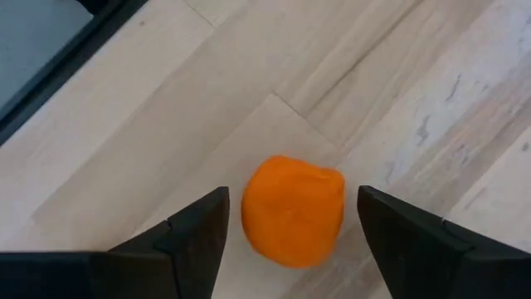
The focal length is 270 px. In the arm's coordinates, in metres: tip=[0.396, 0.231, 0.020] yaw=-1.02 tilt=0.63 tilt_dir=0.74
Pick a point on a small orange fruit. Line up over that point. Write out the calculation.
Small orange fruit: at (292, 211)
Going straight down, the gripper lands at: (292, 195)
Offset right in the image ~ 0.000 m
Offset up in the image ~ -0.007 m
Image right, in the arm's axes = (cos(yaw), sin(yaw)) = (cos(-1.02), sin(-1.02)) = (0.523, -0.852)
Image up, in the arm's axes = (-sin(yaw), cos(yaw)) = (0.852, 0.523)
Move = offset right * image right + offset up * image up = 0.000 * (0.523, -0.852) + (-0.007) * (0.852, 0.523) = (-0.006, -0.004) m
Goal = tip + move = (0.396, 0.231) + (-0.006, -0.004) = (0.390, 0.227) m
Distance to move = sqrt((-0.006)**2 + (-0.004)**2) = 0.007 m
Already lined up (within 0.02 m)? 0.007 < 0.02, so yes
